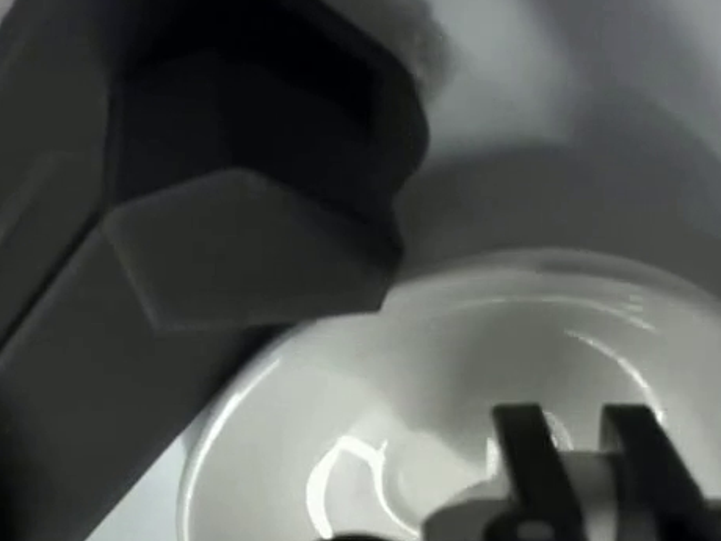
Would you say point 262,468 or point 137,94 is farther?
point 262,468

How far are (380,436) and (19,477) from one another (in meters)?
0.064

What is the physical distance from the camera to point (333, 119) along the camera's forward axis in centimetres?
16.0

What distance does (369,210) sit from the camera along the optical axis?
145 millimetres

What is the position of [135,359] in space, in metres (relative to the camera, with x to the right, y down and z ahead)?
(-0.037, 0.015, 0.190)

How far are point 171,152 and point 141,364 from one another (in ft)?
0.197

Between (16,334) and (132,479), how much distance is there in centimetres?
3.7

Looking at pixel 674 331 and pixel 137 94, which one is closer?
pixel 137 94

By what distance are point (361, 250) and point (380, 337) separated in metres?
0.057

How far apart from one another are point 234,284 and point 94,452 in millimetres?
73

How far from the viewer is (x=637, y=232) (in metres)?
0.206

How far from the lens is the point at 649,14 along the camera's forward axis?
0.182 m

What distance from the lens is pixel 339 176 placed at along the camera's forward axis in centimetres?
14.7

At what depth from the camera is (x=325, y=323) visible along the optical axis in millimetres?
191

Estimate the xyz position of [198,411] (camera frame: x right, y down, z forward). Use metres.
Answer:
(-0.028, 0.025, 0.199)

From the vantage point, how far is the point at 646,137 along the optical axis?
0.195m

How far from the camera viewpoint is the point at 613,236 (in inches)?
8.09

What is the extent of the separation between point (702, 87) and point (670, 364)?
0.047 metres

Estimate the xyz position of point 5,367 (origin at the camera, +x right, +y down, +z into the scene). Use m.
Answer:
(-0.058, 0.016, 0.188)

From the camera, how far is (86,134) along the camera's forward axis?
167 mm

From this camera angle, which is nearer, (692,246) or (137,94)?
(137,94)
